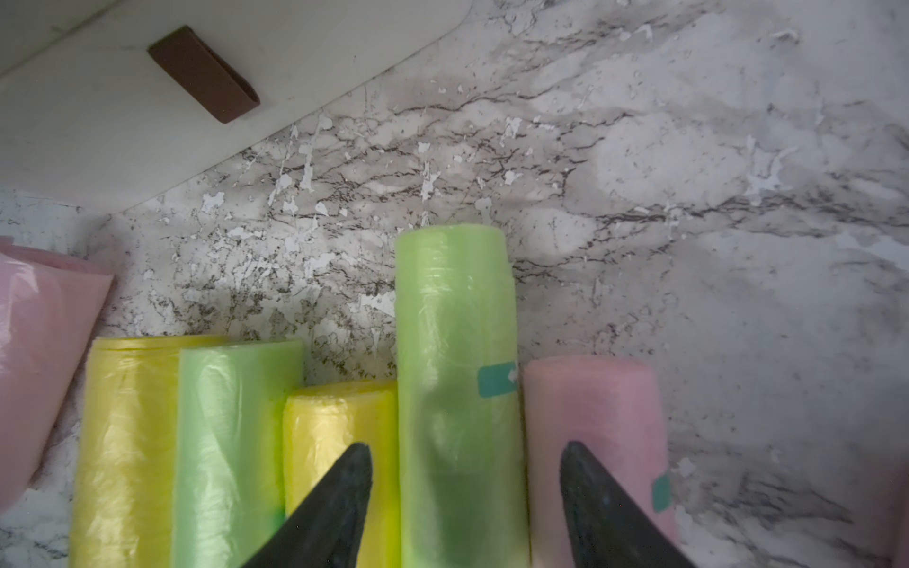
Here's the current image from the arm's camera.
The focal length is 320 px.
Prompt: In a straight line, how far is the yellow roll seen at column 339, row 422 from the fingertips in inches? Reply in plain English.
Response: It's 2.1in.

Prompt: Sideways adjustment for the pink roll seen at column 595, row 408 in inches? Reply in plain English.
Response: My estimate is 1.8in to the right.

Prompt: How far forward along the gripper's axis does the pink roll seen at column 595, row 408 sit relative to the gripper's fingertips in inches? Reply in plain English.
Response: Close to 0.6in.

